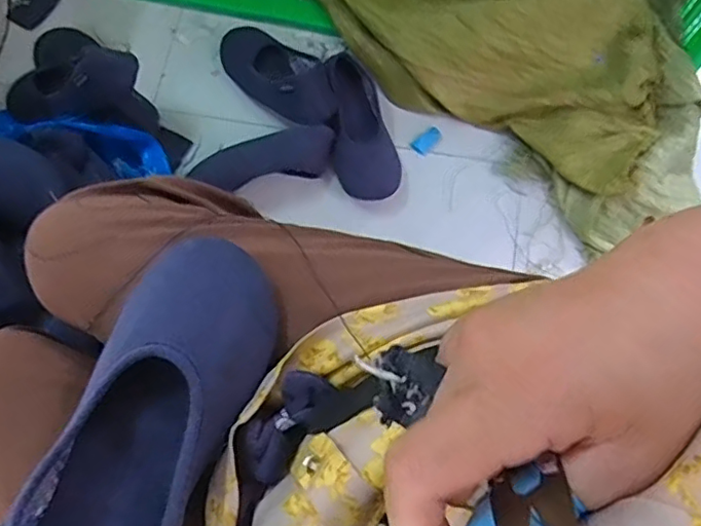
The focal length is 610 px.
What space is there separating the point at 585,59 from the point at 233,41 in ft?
1.867

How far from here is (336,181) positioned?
94.4cm

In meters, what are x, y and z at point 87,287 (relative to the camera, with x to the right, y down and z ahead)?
(-0.182, 0.017, 0.419)

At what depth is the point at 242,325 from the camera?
0.362 meters

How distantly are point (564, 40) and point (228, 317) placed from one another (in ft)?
2.555

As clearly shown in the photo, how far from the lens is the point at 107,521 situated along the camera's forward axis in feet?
1.100

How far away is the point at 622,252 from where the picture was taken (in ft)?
0.720

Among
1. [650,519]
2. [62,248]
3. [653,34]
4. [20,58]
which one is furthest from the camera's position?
[20,58]

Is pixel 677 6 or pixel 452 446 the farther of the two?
pixel 677 6

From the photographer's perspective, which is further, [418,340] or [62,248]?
[62,248]

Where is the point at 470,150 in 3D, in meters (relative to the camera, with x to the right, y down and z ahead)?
(0.193, -0.182, 0.979)

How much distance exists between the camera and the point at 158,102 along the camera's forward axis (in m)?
1.008

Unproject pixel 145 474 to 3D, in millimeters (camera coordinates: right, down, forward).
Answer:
(-118, 121, 348)

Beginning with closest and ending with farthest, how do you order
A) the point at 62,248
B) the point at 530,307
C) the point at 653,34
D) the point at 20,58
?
the point at 530,307 < the point at 62,248 < the point at 653,34 < the point at 20,58

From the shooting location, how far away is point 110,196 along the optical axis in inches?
18.12

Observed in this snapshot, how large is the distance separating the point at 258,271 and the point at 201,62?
0.747m

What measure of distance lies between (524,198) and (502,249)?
0.091m

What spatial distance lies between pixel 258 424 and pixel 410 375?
19.1 cm

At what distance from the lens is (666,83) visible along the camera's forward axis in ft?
3.023

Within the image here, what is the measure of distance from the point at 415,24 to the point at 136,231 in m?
0.667

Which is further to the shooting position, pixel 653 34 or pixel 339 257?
pixel 653 34

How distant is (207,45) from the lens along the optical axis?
3.384 ft

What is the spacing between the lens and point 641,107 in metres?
0.941
